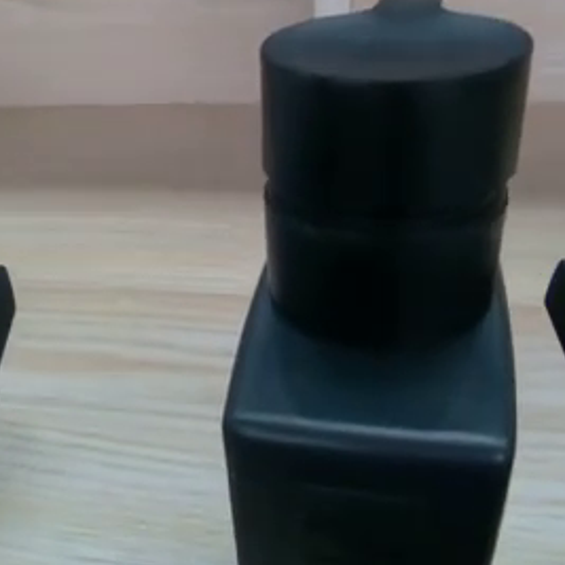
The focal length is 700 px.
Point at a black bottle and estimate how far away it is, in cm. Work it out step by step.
Pixel: (384, 358)
Opposite edges: (244, 324), (508, 335)
Apparent size = sqrt((508 - 244)**2 + (335 - 324)**2) = 264 px
Actual size ~ 3.3 cm
Distance from the camera = focal length * actual size / apparent size = 700 * 3.3 / 264 = 8.8 cm
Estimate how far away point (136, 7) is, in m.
0.439
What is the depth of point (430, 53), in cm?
6.9
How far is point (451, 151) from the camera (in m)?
0.069
